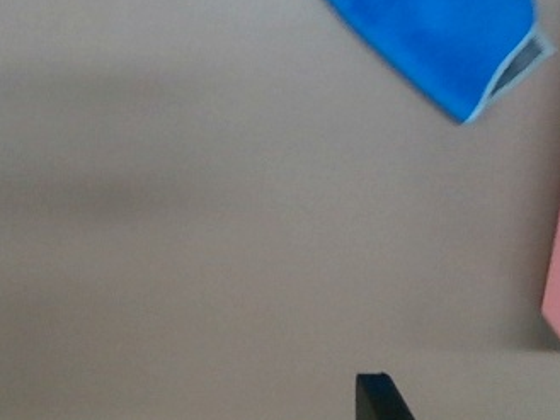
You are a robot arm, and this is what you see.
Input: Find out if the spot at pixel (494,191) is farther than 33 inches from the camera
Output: No
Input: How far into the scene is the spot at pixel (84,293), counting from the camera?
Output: Around 24 inches
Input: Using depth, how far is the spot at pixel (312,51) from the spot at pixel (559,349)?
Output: Around 15 inches
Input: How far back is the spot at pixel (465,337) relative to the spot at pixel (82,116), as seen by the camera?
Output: Around 4 inches
